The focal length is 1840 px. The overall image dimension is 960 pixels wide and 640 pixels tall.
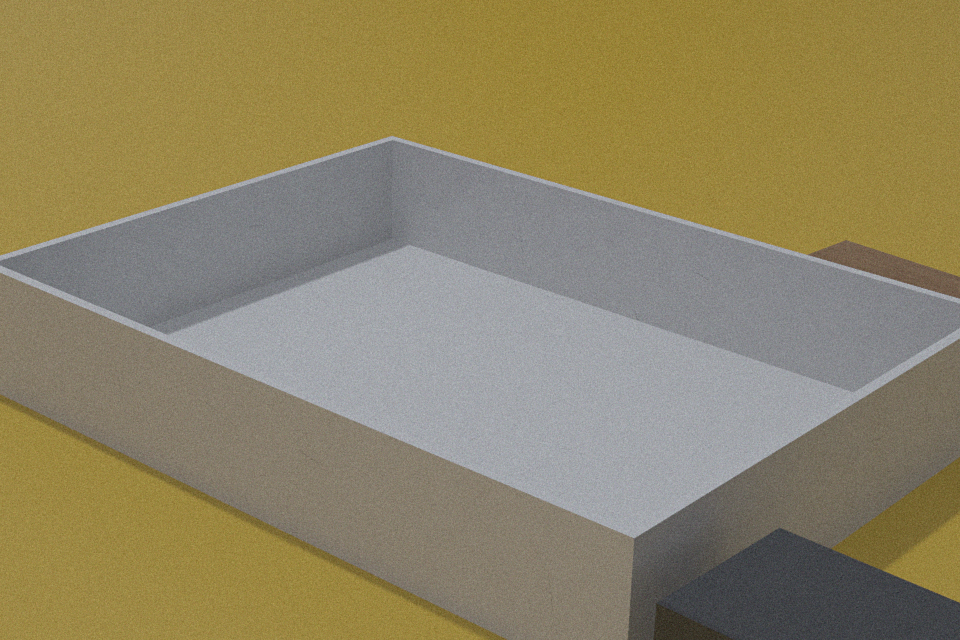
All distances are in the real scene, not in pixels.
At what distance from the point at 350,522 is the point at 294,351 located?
0.151 metres

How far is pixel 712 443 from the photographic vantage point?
61.9 cm

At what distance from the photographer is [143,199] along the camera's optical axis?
84.2 centimetres

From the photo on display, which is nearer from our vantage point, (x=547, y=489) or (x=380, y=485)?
(x=380, y=485)

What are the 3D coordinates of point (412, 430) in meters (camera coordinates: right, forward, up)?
(-0.023, 0.622, -0.037)

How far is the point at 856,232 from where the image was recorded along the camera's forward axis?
2.704 feet

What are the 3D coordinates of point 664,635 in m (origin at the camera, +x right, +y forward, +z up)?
(0.046, 0.458, -0.078)

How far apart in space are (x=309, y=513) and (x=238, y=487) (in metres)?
0.031

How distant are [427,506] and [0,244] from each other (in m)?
0.339

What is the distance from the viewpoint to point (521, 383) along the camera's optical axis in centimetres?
65.9

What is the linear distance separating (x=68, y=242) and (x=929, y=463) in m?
0.308

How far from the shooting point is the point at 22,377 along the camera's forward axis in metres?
0.635

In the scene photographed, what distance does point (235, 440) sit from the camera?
22.27 inches

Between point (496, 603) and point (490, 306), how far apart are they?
0.232m

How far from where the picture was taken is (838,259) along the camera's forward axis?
707 mm

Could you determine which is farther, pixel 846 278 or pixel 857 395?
pixel 846 278

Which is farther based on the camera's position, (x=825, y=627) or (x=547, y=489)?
(x=547, y=489)

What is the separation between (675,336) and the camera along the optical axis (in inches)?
27.64

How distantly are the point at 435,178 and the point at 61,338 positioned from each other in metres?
0.206

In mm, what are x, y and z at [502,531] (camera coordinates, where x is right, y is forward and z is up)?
(6, 499, -57)

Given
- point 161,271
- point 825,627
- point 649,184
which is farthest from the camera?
point 649,184

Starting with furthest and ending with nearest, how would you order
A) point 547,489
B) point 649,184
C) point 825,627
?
point 649,184
point 547,489
point 825,627

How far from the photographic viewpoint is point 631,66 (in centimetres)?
108.0
